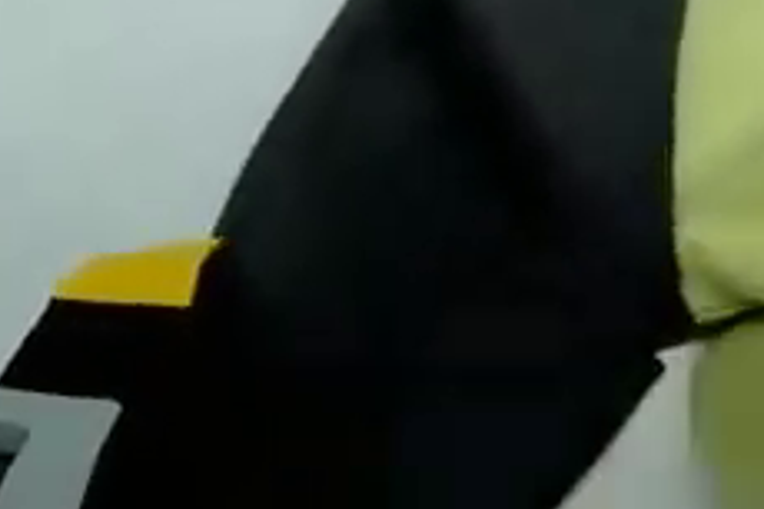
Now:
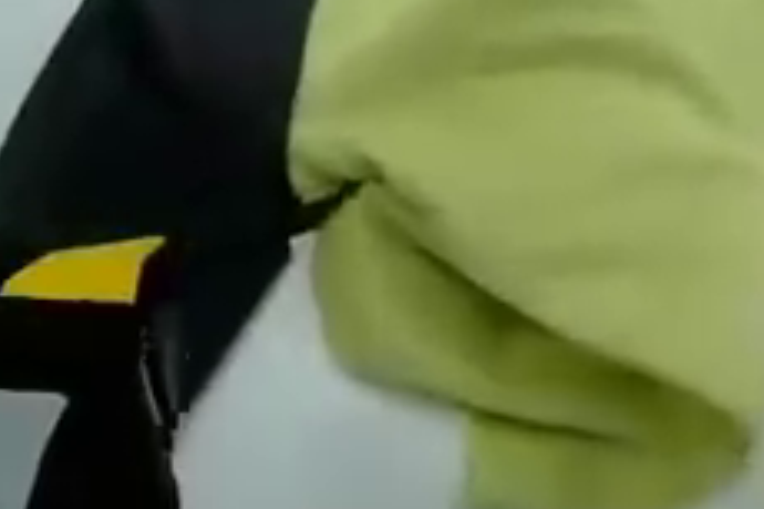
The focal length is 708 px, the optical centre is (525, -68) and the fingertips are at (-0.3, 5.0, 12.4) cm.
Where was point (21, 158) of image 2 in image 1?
[283, 174]
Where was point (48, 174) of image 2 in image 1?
[320, 203]
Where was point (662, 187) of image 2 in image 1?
out of view
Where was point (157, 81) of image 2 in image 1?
[488, 109]
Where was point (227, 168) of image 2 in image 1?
[584, 238]
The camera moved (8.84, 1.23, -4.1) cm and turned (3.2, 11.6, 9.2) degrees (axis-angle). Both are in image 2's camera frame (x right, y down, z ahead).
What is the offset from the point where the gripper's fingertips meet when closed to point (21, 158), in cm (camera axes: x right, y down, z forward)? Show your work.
In image 1: (283, 174)
Lens distortion: too large to triangulate
Estimated depth ≈ 18.8 cm
Right of the camera ≈ -17.3 cm
Down from the camera ≈ 7.7 cm
From the fingertips = (right, down, depth) - fingertips = (-17.3, 7.7, 18.8) - (-0.3, 5.0, 12.4) = (-17.0, 2.7, 6.4) cm
If I closed now, would that point be between the fingertips? no
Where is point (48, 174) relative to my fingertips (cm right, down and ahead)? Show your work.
In image 1: (320, 203)
Lens distortion: too large to triangulate
Estimated depth ≈ 18.5 cm
Right of the camera ≈ -15.8 cm
Down from the camera ≈ 8.0 cm
From the fingertips = (right, down, depth) - fingertips = (-15.8, 8.0, 18.5) - (-0.3, 5.0, 12.4) = (-15.5, 3.0, 6.1) cm
If I closed now, would that point be between the fingertips? no
